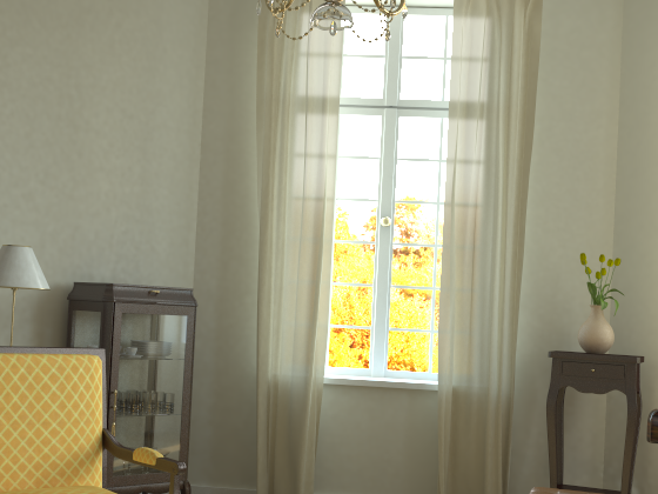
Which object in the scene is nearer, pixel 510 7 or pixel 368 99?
pixel 510 7

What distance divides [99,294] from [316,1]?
7.89 feet

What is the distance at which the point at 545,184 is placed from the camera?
6.86m

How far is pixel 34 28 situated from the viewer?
19.9 ft

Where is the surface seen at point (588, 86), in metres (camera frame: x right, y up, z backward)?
(1.66, 1.03, -6.89)

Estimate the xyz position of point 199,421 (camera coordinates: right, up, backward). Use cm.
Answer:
(-85, -115, -679)

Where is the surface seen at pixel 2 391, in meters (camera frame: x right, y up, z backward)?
(-1.23, -0.54, -3.84)

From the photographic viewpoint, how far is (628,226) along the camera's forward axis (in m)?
6.76

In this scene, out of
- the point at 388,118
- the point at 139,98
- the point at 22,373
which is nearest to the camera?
the point at 22,373

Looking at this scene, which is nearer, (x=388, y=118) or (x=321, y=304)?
(x=321, y=304)

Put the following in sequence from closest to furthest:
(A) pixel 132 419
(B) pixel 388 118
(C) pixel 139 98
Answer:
1. (A) pixel 132 419
2. (C) pixel 139 98
3. (B) pixel 388 118

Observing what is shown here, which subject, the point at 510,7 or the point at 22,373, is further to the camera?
the point at 510,7

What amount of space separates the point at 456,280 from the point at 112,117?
2.41 metres

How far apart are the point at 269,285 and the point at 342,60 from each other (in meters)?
1.69

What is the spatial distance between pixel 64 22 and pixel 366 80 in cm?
212

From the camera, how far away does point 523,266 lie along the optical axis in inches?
269

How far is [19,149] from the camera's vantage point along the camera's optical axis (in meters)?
5.98

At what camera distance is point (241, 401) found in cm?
680

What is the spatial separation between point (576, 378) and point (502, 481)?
831mm

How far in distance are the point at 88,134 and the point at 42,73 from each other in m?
0.46

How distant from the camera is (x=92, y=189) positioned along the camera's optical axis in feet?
20.7

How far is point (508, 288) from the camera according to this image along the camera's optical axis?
21.8 ft

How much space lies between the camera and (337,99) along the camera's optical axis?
6735mm
